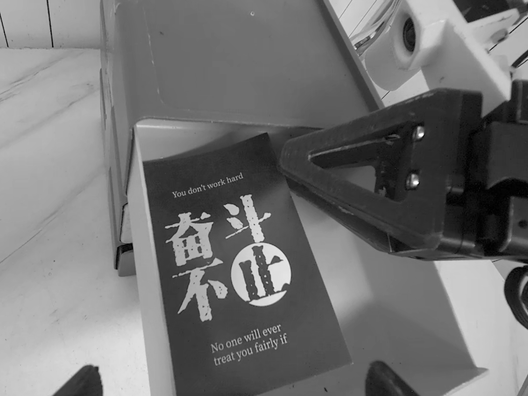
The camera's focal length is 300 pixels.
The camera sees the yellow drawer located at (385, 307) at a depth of 22.1 cm.
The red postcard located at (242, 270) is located 5.5 cm from the end effector's fingertips.
